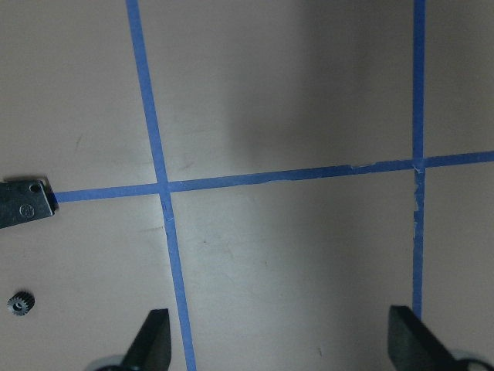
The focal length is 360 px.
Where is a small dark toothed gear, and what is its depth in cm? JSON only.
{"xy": [21, 303], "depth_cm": 35.5}
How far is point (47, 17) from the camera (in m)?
0.30
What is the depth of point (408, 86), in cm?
31.8
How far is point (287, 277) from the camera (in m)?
0.36
